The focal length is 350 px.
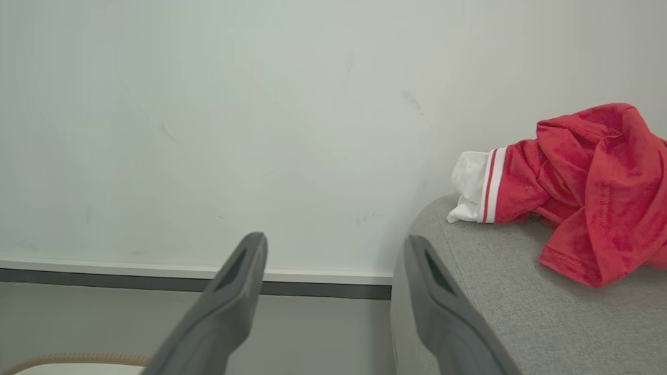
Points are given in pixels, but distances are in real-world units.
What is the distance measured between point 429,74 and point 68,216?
76.6 cm

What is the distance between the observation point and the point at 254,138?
63.7cm

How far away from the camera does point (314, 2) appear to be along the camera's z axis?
0.55 m

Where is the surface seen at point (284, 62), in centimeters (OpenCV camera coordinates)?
(-7.9, -19.9, 58.3)

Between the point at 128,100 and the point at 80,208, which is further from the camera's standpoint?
the point at 80,208

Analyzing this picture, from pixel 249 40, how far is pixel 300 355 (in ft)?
1.82

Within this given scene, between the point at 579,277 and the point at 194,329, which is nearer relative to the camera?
the point at 194,329

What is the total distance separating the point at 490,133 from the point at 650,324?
0.41m

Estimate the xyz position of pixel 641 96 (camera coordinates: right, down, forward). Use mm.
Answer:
(503, -150, 561)

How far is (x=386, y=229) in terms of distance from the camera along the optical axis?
70.1cm

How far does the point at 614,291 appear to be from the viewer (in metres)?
0.28

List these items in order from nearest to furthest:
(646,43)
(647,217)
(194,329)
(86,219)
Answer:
(194,329) → (647,217) → (646,43) → (86,219)

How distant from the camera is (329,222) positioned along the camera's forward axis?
701 mm

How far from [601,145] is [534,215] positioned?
4.05 inches

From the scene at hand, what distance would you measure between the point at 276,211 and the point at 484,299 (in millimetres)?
466

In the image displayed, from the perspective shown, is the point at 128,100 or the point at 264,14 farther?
the point at 128,100

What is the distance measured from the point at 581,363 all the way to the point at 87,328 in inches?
33.04

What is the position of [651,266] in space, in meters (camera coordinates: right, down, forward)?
(0.260, 0.063, 0.268)

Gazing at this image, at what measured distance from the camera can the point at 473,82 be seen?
0.57m

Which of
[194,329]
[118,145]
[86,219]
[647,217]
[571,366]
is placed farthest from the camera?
[86,219]

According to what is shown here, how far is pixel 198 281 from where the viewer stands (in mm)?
780

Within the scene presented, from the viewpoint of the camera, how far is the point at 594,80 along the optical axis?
558mm

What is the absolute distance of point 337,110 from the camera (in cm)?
60.8
